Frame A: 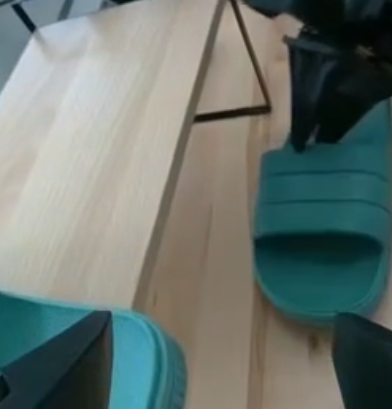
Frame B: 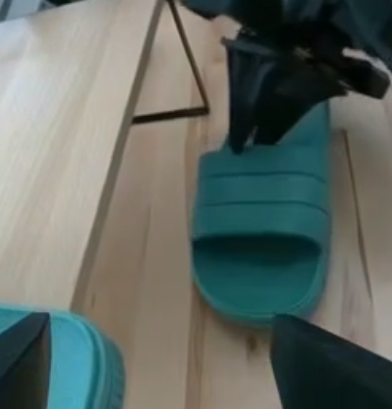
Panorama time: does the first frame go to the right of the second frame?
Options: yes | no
no
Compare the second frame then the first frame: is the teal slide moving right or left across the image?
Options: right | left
right
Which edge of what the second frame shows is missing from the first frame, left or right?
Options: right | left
right
